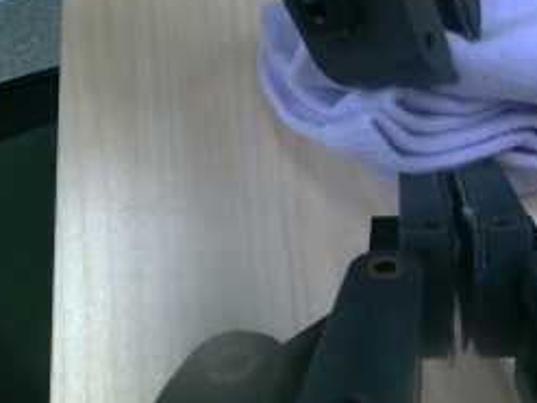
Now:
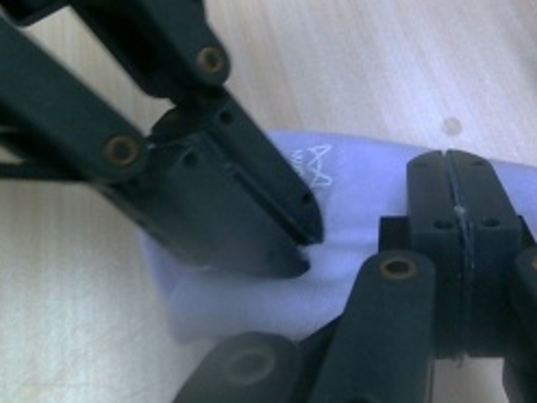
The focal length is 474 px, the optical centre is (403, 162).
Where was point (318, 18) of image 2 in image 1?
out of view
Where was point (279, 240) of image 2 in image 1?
moved
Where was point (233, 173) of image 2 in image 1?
moved
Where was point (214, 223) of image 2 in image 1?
moved
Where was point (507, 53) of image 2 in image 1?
out of view
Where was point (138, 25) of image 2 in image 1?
out of view
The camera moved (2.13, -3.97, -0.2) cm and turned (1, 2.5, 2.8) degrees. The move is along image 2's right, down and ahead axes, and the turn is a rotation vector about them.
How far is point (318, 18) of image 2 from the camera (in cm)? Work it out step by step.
Same point in image 1: out of view, so can't triangulate
Estimated depth: about 16.9 cm
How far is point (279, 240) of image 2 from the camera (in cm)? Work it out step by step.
Same point in image 1: it moved, so can't triangulate
Estimated depth: about 9.1 cm
